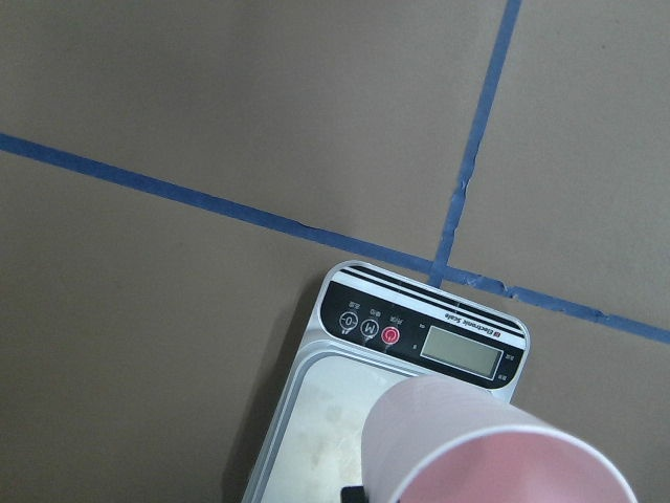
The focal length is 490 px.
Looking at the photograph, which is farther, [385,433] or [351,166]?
[351,166]

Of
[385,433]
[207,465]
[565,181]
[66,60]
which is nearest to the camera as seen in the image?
[385,433]

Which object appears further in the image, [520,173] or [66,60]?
[520,173]

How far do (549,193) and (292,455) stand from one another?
247 millimetres

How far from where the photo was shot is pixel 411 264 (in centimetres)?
33.5

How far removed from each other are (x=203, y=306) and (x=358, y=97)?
0.558 feet

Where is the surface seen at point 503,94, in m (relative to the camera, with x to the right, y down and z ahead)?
(0.115, -0.110, 0.334)

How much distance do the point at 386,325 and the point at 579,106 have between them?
20.6 cm

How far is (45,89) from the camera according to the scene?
294 mm

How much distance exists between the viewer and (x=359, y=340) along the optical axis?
1.029 feet

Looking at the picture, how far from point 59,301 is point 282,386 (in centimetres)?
15.0

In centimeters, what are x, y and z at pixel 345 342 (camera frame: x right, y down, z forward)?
(0.7, 5.6, 31.2)

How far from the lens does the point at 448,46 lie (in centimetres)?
32.7

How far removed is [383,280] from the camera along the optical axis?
1.031 ft

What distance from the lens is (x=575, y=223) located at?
34.9cm

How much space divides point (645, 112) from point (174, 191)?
335 mm

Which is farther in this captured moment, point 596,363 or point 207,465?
point 596,363

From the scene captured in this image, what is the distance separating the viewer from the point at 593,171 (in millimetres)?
348

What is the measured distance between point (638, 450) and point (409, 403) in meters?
0.269

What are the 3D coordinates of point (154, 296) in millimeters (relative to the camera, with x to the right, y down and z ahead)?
(-115, 27, 311)

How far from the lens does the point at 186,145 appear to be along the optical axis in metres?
0.308

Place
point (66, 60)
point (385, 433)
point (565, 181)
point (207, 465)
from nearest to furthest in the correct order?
point (385, 433), point (66, 60), point (207, 465), point (565, 181)

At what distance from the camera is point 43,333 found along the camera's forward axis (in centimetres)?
30.3
